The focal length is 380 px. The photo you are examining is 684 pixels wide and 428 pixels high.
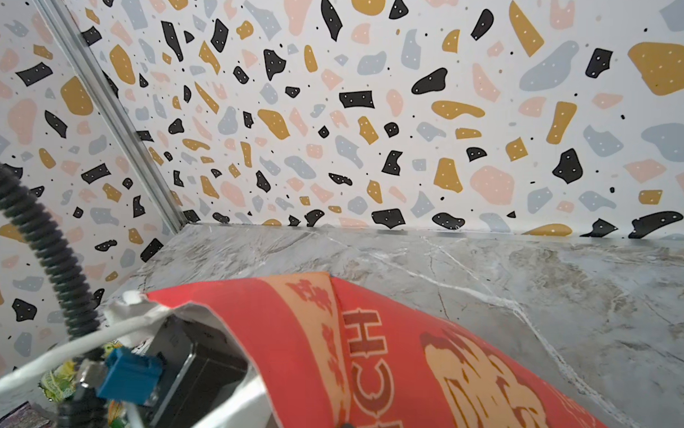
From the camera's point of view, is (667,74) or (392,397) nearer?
(392,397)

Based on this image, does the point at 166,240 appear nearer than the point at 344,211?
No

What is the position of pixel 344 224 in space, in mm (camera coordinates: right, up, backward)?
(4, -19, -699)

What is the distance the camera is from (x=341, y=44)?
523mm

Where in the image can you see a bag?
(475,407)

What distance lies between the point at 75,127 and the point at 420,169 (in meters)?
0.653

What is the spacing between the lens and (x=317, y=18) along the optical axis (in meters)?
0.518

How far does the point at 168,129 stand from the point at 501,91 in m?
0.608

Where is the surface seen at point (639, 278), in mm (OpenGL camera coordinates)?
(324, -67, -418)

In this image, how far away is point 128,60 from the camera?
2.276ft

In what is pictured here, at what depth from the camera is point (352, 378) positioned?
0.358 ft

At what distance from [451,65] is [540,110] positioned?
0.389 ft

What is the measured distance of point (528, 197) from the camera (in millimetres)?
527

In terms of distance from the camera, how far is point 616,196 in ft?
1.567

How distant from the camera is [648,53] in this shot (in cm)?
39.5

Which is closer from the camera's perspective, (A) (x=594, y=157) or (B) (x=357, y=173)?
(A) (x=594, y=157)

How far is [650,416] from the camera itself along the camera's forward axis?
31.0 centimetres

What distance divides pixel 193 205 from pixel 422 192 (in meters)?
0.532
